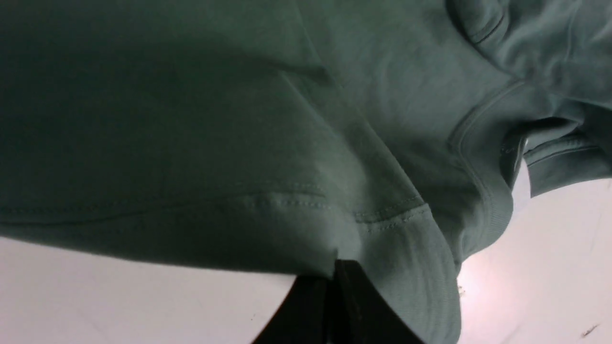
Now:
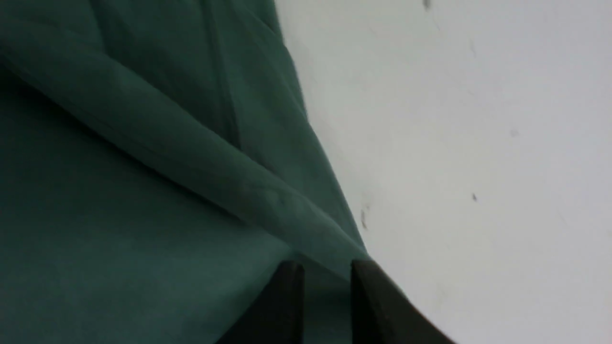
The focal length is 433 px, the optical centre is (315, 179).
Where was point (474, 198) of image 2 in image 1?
out of view
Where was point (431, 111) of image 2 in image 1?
out of view
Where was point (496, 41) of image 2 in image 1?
out of view
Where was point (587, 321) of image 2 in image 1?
out of view
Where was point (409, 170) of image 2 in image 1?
out of view
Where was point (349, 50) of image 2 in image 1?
out of view
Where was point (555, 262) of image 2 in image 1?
out of view
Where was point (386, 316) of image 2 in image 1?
on the gripper
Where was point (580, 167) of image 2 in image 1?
out of view
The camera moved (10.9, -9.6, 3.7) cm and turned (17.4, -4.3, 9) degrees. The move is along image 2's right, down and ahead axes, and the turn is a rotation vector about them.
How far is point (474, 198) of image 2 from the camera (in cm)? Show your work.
In image 1: out of view, so can't triangulate
Depth ~ 25.3 cm
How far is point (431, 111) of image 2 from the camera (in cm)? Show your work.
In image 1: out of view, so can't triangulate
Depth ~ 24.7 cm
